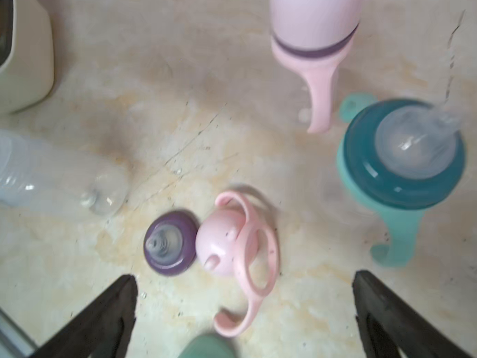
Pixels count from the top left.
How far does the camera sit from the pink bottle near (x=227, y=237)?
22.9 centimeters from the camera.

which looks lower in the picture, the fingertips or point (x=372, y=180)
The fingertips are lower in the picture.

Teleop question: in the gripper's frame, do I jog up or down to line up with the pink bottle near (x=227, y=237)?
Go down.

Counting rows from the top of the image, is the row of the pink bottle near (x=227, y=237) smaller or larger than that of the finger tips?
The row number is smaller for the pink bottle near (x=227, y=237).

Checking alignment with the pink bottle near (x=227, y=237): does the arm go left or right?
That's left.

